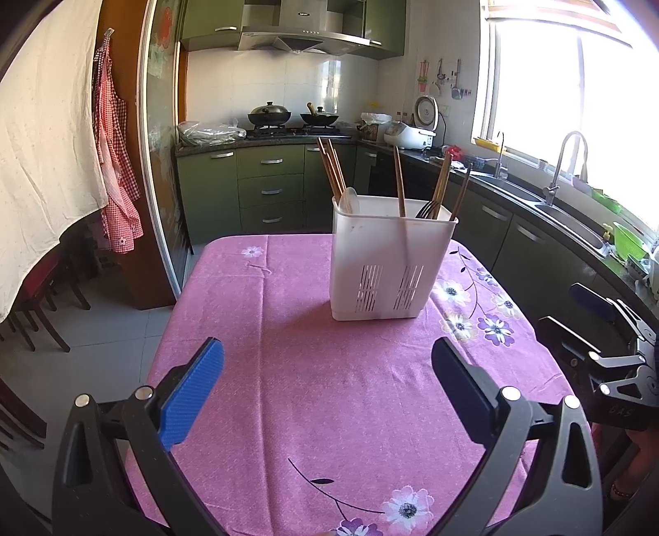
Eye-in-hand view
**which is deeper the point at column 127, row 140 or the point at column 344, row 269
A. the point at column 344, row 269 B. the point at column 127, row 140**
B

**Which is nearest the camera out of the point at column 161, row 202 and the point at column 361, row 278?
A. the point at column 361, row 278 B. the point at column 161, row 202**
A

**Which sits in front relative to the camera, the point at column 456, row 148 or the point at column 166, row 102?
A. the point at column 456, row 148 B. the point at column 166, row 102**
B

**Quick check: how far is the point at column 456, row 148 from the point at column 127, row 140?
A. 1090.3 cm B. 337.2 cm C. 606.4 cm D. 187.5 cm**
D

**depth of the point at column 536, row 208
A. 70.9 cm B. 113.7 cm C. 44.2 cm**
A

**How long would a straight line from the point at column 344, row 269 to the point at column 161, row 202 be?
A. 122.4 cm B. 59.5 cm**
A

